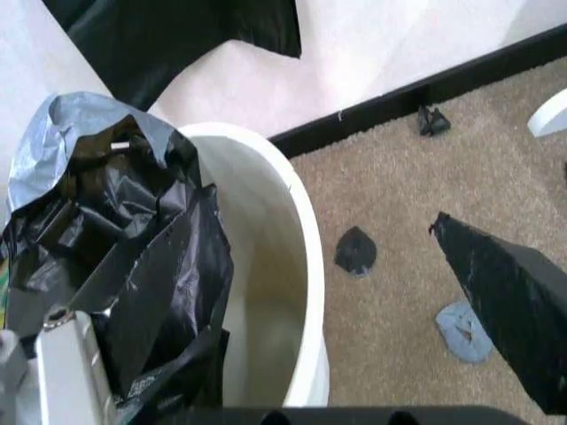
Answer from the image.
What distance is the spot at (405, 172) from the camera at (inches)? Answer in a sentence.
The spot at (405, 172) sits 19.9 inches from the camera.
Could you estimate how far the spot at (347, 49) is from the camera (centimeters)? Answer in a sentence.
The spot at (347, 49) sits 45.7 centimeters from the camera.
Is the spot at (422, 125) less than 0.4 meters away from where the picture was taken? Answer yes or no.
No
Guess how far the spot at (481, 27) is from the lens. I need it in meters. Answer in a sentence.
The distance from the camera to the spot at (481, 27) is 0.456 meters.
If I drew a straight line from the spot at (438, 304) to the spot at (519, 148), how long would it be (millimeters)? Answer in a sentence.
In the real scene, the spot at (438, 304) and the spot at (519, 148) are separated by 250 millimeters, point to point.
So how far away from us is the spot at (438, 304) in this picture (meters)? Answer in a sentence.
The range from the camera to the spot at (438, 304) is 0.409 meters.
